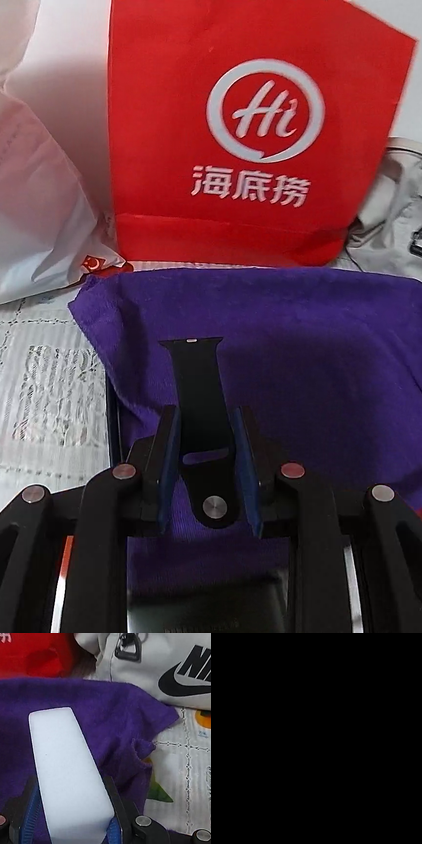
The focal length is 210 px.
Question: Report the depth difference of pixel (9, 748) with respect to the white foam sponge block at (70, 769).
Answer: 0.119 metres

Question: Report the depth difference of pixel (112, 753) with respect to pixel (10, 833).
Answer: 0.154 metres

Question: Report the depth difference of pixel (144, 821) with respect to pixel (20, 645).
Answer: -0.170 metres

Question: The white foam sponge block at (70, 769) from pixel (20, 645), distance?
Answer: 0.230 metres

